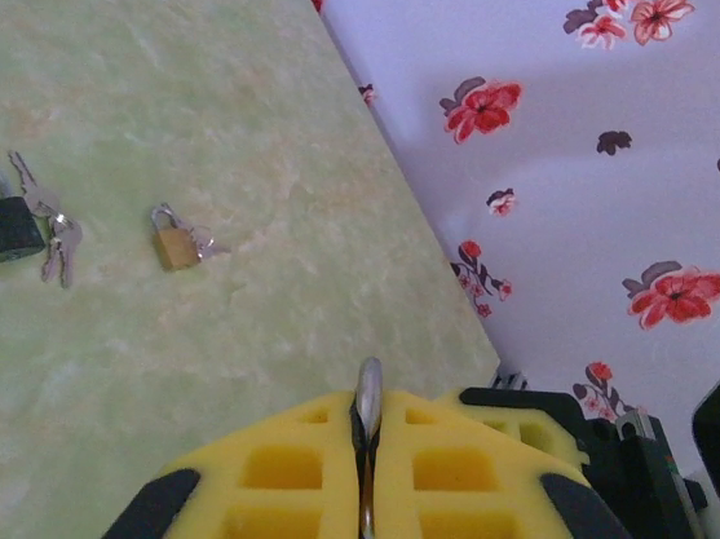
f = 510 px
1. Quick check: width of the small brass padlock at pixel (176, 248)?
1 inch
2. Depth of the small brass padlock at pixel (176, 248) from the viewer?
Options: 7 inches | 12 inches | 4 inches
12 inches
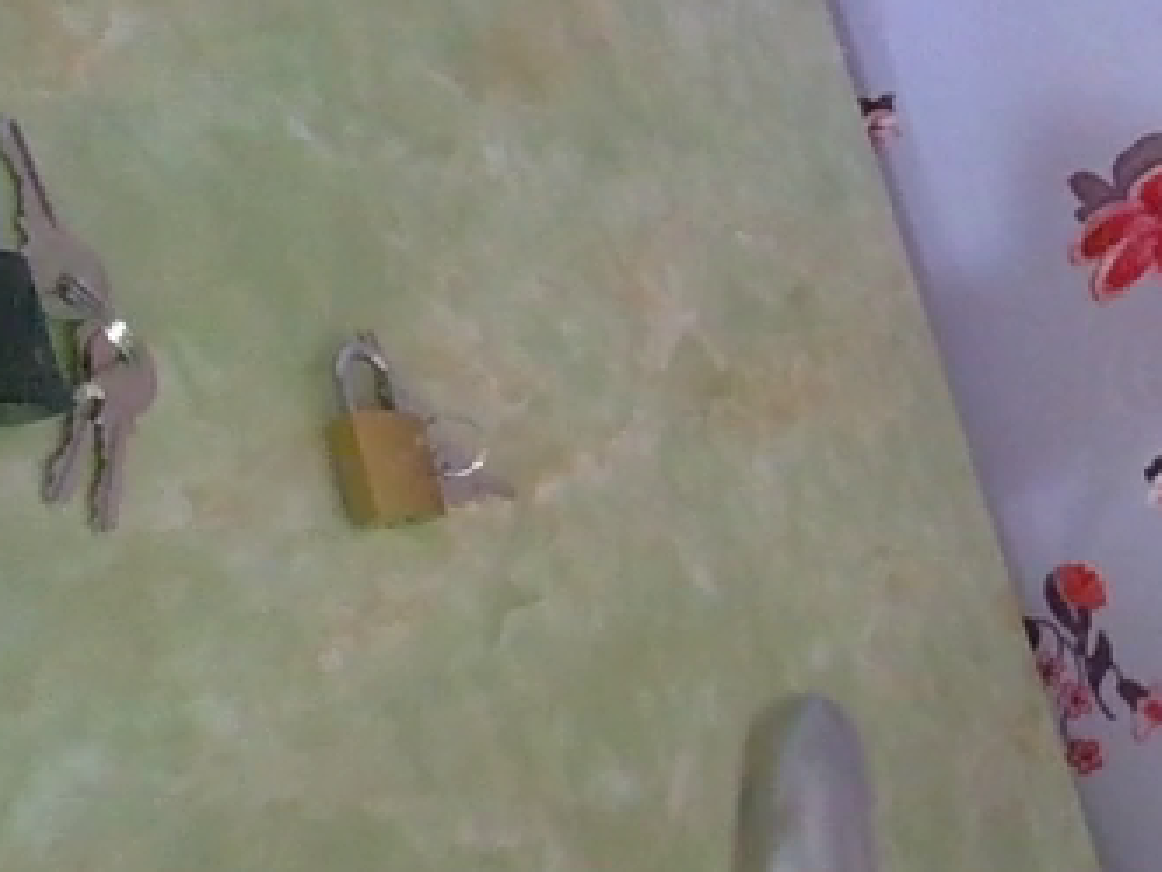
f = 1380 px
3. Depth of the brass padlock at pixel (379, 443) from the viewer?
Options: 8 inches | 12 inches
12 inches
